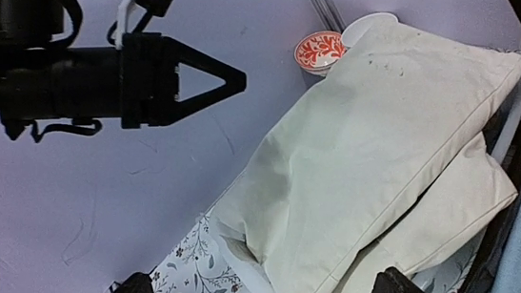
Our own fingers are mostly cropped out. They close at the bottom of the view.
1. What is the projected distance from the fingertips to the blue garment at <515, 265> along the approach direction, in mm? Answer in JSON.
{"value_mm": 62}
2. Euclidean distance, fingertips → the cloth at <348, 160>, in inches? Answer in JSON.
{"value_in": 8.7}
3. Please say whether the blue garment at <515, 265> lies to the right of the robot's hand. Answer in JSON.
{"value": true}
